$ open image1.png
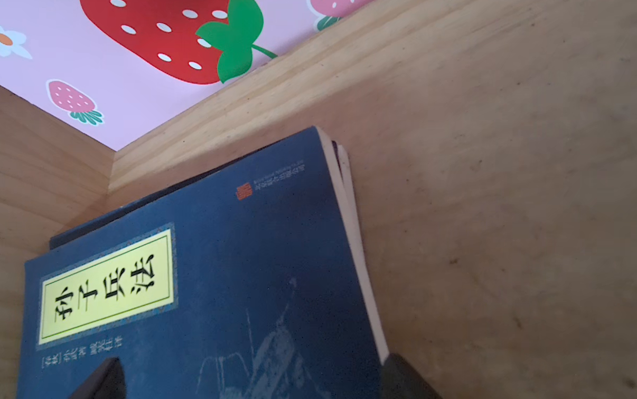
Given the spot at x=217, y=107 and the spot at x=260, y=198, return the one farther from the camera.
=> the spot at x=217, y=107
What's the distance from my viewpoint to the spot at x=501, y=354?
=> 12.3 centimetres
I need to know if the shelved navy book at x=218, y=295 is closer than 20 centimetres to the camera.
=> yep
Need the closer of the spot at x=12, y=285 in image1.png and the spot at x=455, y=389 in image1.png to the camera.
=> the spot at x=455, y=389 in image1.png
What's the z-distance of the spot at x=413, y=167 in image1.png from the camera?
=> 15.5 centimetres
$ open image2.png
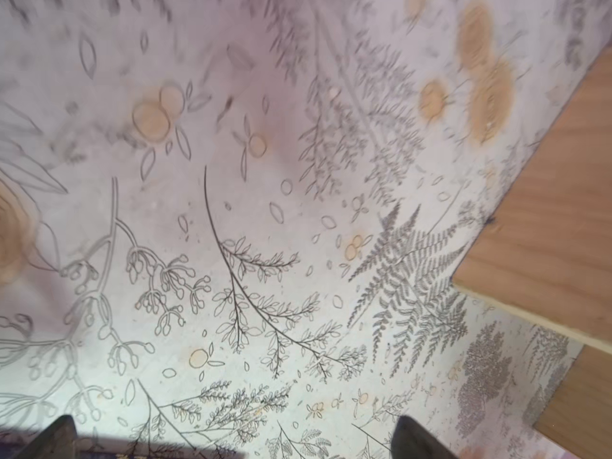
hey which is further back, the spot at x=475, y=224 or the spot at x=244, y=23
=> the spot at x=475, y=224
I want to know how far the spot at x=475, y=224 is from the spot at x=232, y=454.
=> 20.5 centimetres
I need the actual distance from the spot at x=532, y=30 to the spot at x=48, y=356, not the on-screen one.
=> 28.9 centimetres
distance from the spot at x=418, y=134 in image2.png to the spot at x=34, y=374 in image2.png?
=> 19.5 centimetres
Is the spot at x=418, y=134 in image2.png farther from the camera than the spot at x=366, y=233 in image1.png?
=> yep
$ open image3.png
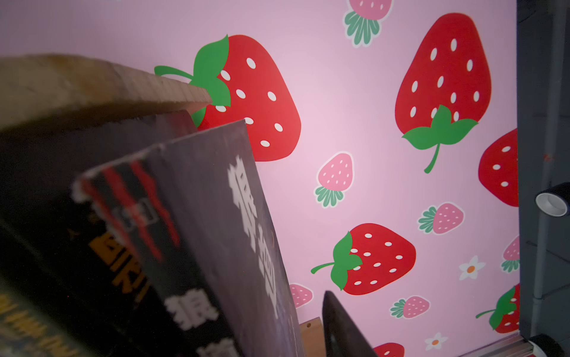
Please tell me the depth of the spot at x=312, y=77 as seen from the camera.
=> 30.0 centimetres
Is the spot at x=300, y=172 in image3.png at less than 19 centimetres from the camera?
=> nope
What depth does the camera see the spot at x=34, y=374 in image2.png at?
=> 9.0 centimetres
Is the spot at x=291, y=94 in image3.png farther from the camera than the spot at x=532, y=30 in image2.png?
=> yep
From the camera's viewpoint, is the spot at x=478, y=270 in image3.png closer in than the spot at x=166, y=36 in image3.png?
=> nope
